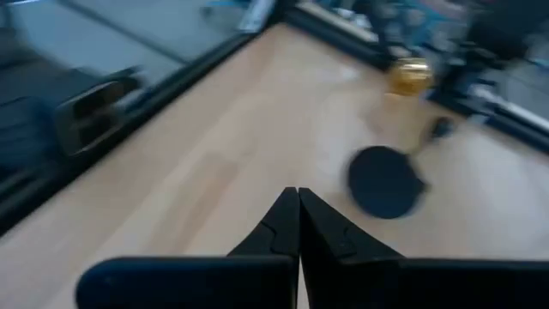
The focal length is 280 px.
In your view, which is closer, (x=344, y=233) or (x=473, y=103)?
(x=344, y=233)

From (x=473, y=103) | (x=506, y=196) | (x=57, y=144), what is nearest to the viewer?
(x=57, y=144)

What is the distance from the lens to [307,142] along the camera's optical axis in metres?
0.31

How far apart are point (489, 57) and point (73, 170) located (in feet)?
1.88

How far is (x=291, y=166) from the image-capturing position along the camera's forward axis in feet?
0.90

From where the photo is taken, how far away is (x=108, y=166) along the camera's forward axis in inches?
8.34

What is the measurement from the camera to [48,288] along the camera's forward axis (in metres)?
0.15

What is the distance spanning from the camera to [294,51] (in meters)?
0.45

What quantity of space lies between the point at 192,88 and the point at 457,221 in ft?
1.05

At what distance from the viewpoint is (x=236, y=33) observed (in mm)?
424

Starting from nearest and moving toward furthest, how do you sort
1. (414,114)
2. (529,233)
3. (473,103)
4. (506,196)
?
(529,233) → (506,196) → (414,114) → (473,103)

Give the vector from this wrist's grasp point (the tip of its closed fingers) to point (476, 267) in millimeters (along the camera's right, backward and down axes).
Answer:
(15, 74, -4)

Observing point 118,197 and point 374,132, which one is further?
point 374,132

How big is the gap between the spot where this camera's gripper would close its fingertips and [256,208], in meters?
0.12

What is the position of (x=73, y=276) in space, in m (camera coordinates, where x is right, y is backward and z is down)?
(-0.115, -0.158, 0.071)

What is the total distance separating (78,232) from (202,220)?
77 millimetres

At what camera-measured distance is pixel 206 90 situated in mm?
312

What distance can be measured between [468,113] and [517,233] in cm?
24.9

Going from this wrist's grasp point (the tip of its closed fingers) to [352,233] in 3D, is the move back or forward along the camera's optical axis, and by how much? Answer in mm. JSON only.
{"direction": "back", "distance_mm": 40}

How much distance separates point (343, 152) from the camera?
0.31 m

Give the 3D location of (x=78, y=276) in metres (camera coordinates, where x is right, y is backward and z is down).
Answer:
(-0.112, -0.159, 0.071)

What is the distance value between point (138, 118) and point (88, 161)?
2.35 inches

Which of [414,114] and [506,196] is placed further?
[414,114]

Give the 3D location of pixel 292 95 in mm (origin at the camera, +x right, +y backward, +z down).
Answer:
(24, -359, -74)

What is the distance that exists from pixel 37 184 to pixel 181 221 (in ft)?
0.31

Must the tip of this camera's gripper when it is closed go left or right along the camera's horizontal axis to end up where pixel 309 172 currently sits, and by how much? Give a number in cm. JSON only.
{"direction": "right", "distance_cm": 2.5}

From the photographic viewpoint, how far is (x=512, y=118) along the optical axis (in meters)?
0.51
